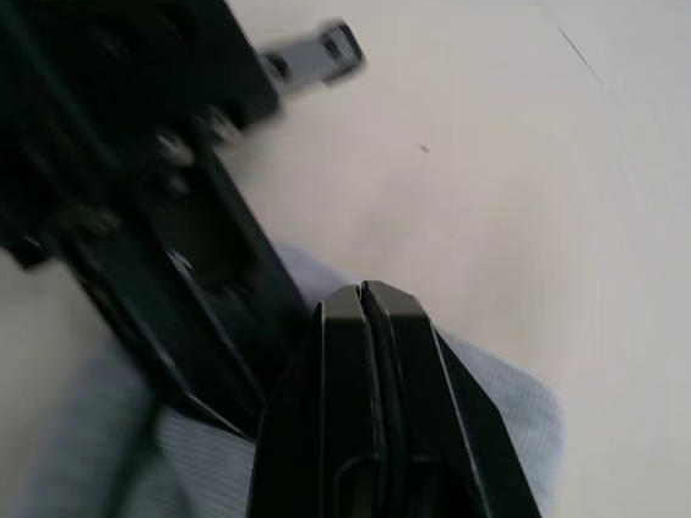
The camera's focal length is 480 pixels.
**Question:** I'd like to know which is nearer the camera: the spot at pixel (251, 339) or the spot at pixel (390, 344). Answer in a sentence.
**Answer:** The closer one is the spot at pixel (390, 344).

**Question:** Give me the depth of the spot at pixel (11, 195). I need it in cm. Tell me briefly.
**Answer:** Approximately 8.5 cm.

**Question:** please estimate depth for the spot at pixel (142, 506)
I need it in cm. Tell me briefly.
**Answer:** Around 8.3 cm.

**Question:** Between the spot at pixel (438, 401) and the spot at pixel (75, 270), which is nearer the lens? Tell me briefly.
**Answer:** Going with the spot at pixel (438, 401).

**Question:** I'm wondering how far the spot at pixel (406, 301) is from the spot at pixel (11, 195). I need it in cm. Tell me briefly.
**Answer:** Just about 7.4 cm.

**Question:** Give me the range from the camera to the spot at pixel (406, 301). I need it in cm. Tell me briefly.
**Answer:** 8.5 cm or so.

